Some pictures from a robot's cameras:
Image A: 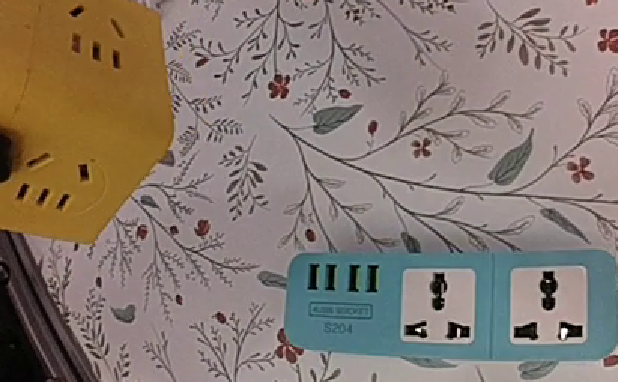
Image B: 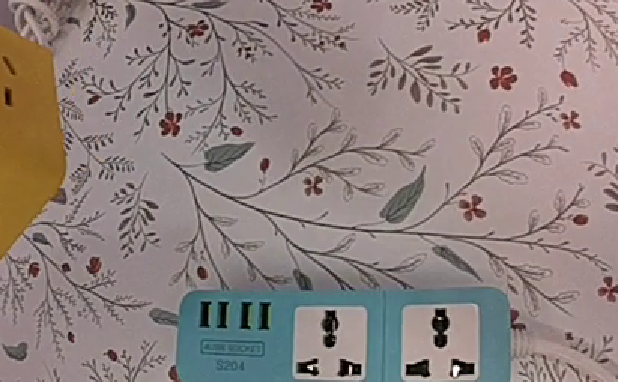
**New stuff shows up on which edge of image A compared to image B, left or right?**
Left.

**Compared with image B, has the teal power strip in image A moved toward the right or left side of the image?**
Right.

